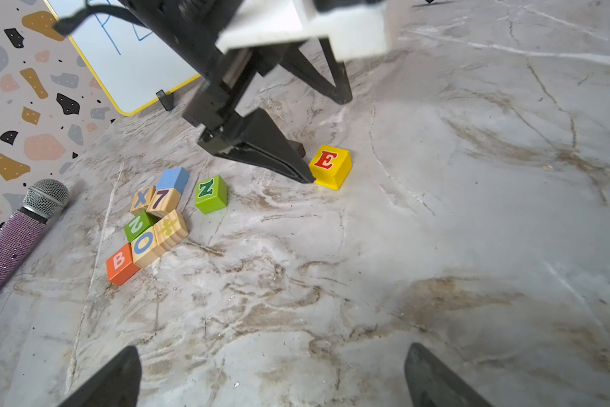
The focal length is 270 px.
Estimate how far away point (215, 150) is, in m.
0.194
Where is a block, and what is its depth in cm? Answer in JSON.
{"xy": [331, 163], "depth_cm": 23.3}
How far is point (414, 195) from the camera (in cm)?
20.9
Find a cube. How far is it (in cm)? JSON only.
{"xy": [122, 267], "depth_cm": 27.3}
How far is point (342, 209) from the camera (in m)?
0.227
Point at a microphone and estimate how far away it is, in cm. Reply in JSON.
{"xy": [2, 260], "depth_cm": 36.5}
